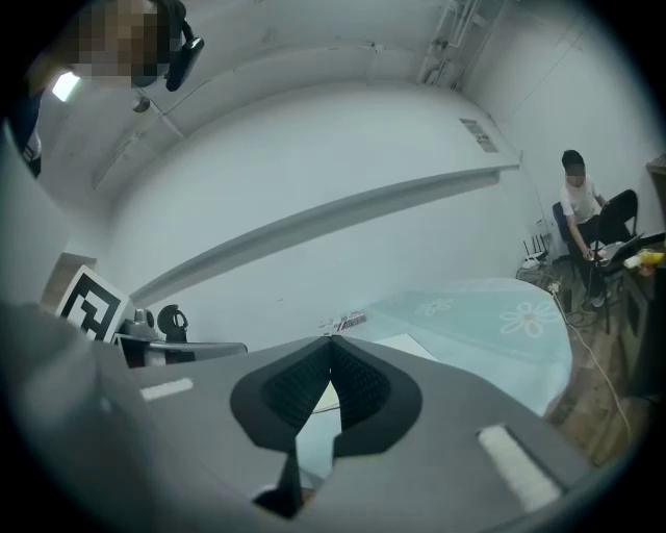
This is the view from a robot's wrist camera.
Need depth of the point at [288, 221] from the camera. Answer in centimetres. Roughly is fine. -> 106 cm
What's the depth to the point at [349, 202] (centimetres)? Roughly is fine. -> 111 cm
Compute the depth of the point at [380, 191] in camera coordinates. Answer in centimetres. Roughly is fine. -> 108 cm
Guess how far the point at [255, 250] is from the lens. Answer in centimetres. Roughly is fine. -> 112 cm
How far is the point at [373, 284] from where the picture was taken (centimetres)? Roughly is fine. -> 109 cm
